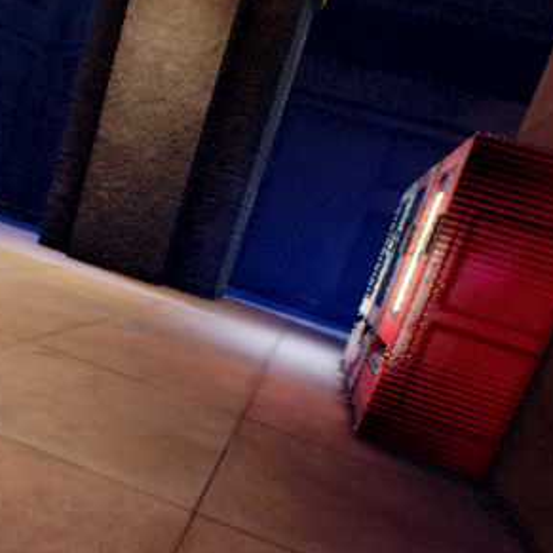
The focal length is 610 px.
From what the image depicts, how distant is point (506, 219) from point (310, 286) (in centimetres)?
1628

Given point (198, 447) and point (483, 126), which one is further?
point (483, 126)

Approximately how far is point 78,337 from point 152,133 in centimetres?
516

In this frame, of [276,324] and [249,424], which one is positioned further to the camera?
[276,324]

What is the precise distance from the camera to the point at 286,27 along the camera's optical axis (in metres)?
9.24

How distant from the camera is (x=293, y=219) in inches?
804

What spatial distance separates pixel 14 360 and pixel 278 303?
45.7 ft

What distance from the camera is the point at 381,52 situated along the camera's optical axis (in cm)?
2055

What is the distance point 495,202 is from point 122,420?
2646 millimetres

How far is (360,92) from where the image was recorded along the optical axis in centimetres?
1995

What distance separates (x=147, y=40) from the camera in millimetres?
8924

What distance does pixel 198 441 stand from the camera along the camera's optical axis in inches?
121

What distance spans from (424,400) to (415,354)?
31 cm

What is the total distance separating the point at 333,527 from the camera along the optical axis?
2.60 meters

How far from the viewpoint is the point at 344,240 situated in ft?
66.7

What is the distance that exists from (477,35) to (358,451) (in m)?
18.4

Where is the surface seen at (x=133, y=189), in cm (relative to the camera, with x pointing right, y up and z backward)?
(-212, 124, -898)

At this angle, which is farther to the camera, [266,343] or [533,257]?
[266,343]

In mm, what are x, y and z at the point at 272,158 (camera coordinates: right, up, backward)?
(-305, 3594, -20675)

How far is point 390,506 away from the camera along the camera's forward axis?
3.11m

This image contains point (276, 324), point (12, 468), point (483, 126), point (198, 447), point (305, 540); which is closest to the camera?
point (12, 468)

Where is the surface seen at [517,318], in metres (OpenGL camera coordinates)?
(1.45, -0.31, -4.17)

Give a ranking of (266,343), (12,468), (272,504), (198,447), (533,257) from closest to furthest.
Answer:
1. (12,468)
2. (272,504)
3. (198,447)
4. (533,257)
5. (266,343)
